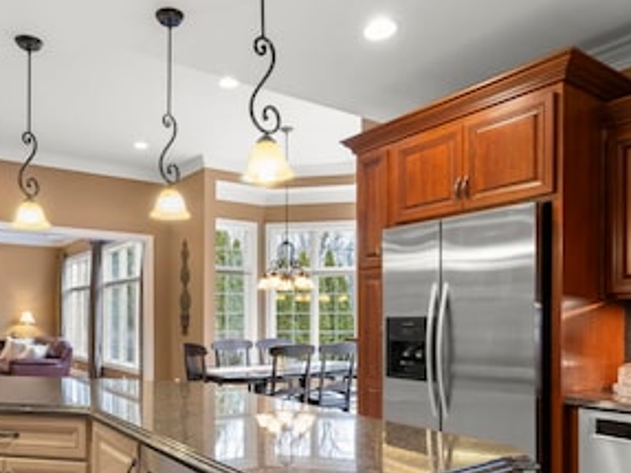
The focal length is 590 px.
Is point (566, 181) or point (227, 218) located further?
point (227, 218)

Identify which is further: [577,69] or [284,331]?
[284,331]

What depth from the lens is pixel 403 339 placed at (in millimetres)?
3304

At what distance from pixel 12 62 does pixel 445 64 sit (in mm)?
2869

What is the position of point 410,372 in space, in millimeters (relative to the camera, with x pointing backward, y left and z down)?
(-3256, -498, 762)

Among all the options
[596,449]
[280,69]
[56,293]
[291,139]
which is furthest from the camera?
[56,293]

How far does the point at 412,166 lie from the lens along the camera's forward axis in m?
3.52

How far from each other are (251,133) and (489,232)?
374 cm

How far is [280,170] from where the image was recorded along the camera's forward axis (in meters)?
2.55

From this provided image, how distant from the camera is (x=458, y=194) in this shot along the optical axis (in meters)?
3.26

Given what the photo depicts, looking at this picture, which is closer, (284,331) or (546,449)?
(546,449)

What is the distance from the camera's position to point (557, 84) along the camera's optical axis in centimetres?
298

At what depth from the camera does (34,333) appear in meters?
10.5

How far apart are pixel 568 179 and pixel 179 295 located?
5127 mm

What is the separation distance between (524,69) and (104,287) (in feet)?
26.1

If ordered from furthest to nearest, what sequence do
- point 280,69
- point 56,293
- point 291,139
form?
point 56,293
point 291,139
point 280,69

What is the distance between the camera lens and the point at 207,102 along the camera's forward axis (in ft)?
17.3

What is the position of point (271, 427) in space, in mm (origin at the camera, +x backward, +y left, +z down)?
(-1782, 142, 604)

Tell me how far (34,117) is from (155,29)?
2910mm

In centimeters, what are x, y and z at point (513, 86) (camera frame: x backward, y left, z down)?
(-310, -90, -68)

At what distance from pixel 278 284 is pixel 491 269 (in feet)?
11.8

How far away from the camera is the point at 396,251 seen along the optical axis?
3.41m

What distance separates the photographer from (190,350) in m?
5.24
